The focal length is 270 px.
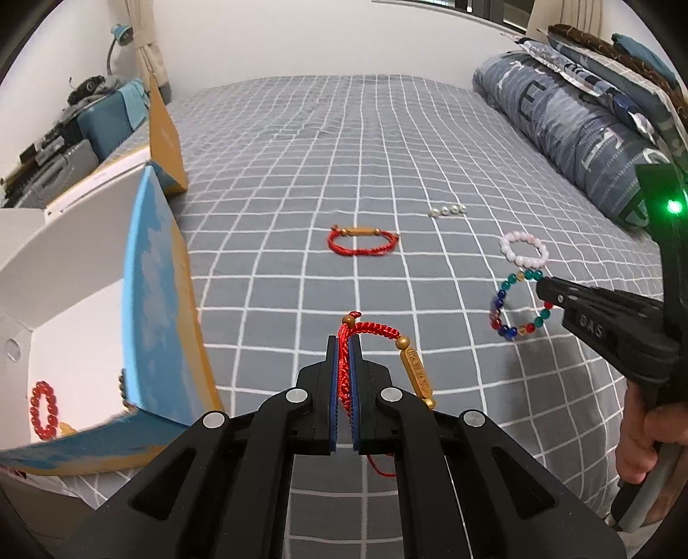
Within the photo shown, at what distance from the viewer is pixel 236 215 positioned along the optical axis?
0.320 meters

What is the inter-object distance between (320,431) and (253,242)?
25.3 centimetres

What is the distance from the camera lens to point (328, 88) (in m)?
0.777

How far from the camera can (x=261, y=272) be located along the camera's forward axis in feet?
0.834

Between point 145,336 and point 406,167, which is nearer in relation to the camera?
point 145,336

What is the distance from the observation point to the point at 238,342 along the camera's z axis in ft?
0.686

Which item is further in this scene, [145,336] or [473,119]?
[473,119]

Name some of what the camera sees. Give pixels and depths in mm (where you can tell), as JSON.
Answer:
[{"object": "red bead bracelet", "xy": [43, 409]}, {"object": "open blue-and-yellow box", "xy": [151, 301], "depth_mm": 124}, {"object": "red cord bracelet", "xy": [379, 331]}]

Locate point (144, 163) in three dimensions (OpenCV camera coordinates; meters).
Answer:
(-0.190, -0.115, 0.182)

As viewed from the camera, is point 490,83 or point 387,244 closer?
point 387,244

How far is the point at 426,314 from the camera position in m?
0.226

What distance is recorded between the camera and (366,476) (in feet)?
0.459

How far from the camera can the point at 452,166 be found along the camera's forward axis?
446 mm

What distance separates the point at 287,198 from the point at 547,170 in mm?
676

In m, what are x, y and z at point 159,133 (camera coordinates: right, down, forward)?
(-0.216, -0.177, 0.220)

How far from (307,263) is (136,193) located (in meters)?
0.197

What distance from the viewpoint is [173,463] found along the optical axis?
0.043 metres

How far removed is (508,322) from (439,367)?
93mm
